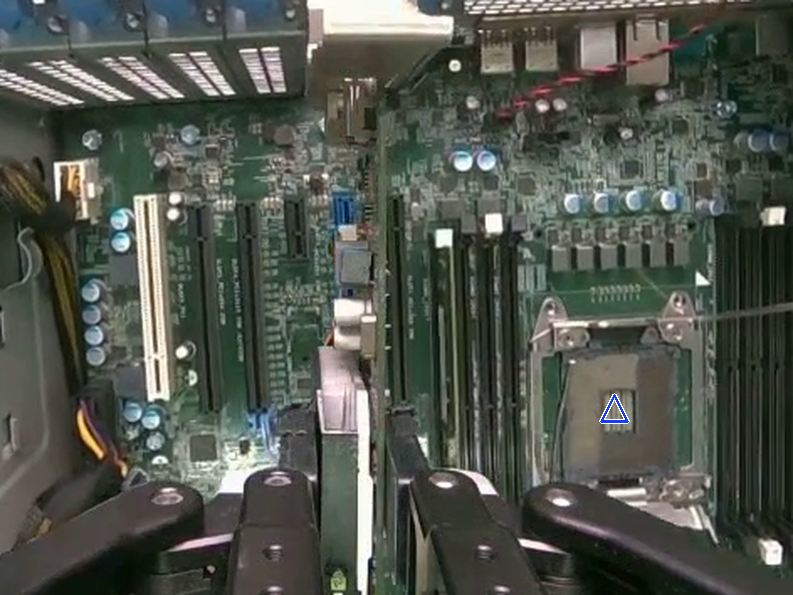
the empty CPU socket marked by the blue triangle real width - 4.8 cm
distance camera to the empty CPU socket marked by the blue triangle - 28.7 cm
